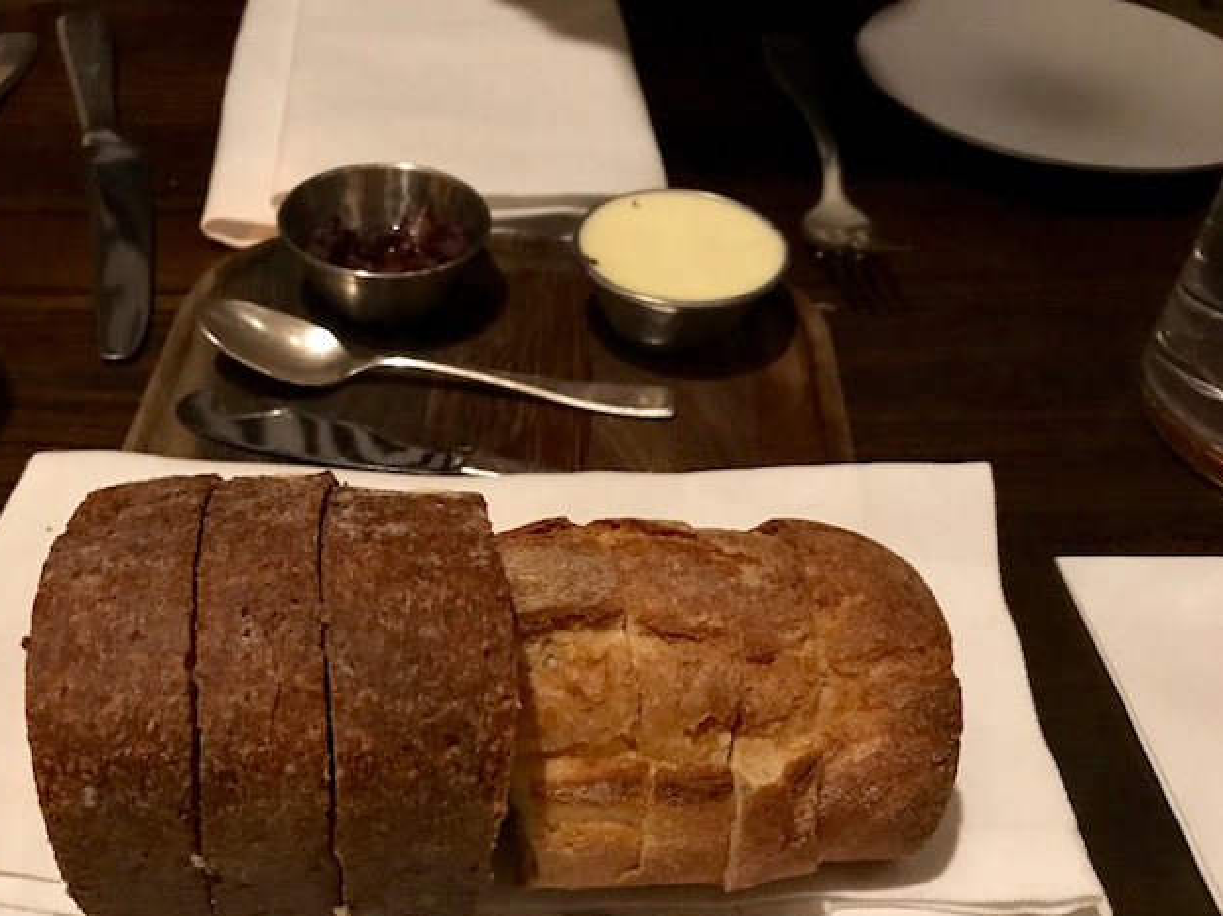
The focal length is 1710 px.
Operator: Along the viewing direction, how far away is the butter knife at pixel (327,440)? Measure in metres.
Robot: about 0.500 metres
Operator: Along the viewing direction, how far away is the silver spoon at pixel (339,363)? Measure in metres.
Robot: about 0.535 metres
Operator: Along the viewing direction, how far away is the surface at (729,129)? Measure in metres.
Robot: about 0.656 metres
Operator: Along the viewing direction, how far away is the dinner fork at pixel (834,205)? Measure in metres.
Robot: about 0.604 metres
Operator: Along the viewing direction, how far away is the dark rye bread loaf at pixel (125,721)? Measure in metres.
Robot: about 0.336 metres
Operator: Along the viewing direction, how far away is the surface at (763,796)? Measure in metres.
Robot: about 0.367 metres
